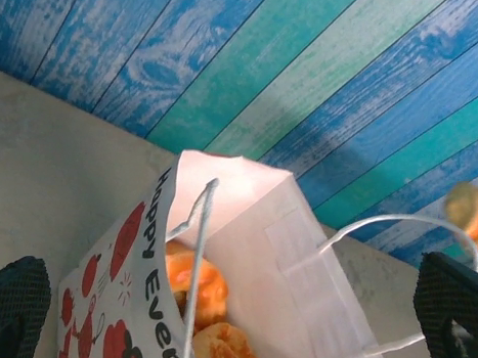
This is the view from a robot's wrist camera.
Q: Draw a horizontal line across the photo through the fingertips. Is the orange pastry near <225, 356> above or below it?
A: below
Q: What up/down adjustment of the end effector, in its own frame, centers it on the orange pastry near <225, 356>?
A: down by 9.2 in
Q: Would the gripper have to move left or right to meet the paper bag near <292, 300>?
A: right
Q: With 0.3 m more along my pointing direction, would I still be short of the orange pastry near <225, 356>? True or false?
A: false
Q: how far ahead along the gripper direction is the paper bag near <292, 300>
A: 6.1 in
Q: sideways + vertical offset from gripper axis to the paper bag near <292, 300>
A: right by 1.9 in, down by 7.5 in
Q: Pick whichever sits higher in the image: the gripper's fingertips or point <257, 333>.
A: the gripper's fingertips
